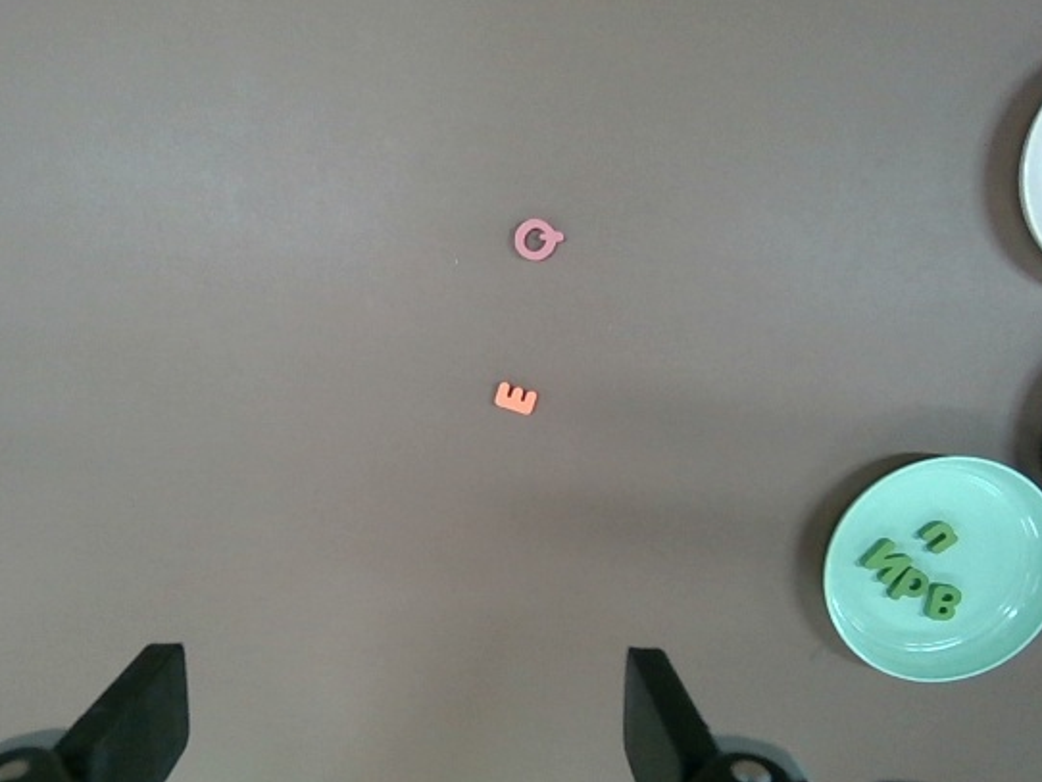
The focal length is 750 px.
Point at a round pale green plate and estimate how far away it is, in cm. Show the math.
Pixel: (1004, 563)
Edge pixels: (942, 458), (942, 681)
Apparent size = 681 - 458 = 223 px
Physical size ≈ 19.6 cm
Depth = focal length · physical size / apparent size = 750 · 19.6 / 223 = 65.9 cm
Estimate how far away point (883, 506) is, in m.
0.629
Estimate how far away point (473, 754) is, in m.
0.682
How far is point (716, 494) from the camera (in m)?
0.637
